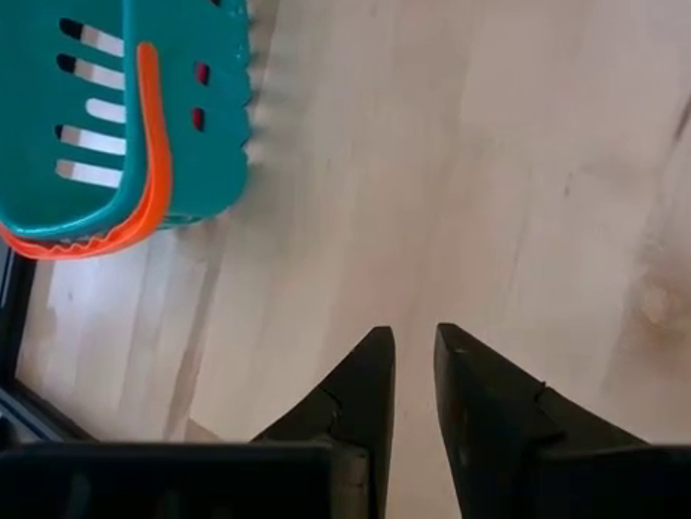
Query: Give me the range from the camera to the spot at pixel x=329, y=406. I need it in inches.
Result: 2.7 inches
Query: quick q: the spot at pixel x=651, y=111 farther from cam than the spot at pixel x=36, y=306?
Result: no
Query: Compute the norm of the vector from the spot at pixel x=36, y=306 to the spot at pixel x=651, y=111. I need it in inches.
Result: 19.7 inches
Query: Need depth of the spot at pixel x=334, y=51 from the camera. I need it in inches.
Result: 11.4 inches
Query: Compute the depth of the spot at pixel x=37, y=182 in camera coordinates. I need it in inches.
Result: 12.7 inches
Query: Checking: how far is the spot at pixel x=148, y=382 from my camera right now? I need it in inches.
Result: 14.2 inches
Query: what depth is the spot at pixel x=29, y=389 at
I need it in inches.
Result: 17.6 inches
